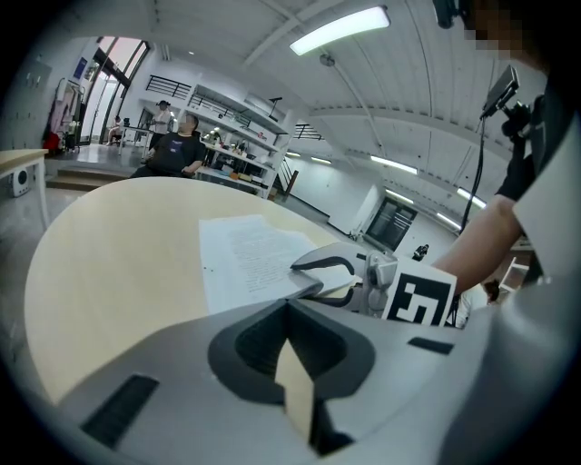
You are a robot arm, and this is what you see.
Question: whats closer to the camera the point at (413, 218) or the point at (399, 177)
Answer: Should be the point at (399, 177).

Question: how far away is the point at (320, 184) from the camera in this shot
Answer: 5.48m from the camera.

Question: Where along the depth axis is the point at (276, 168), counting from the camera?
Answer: It's roughly 2.68m from the lens.

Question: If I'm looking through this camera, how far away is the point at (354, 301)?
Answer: About 0.15m from the camera.

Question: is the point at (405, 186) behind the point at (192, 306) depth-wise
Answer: Yes

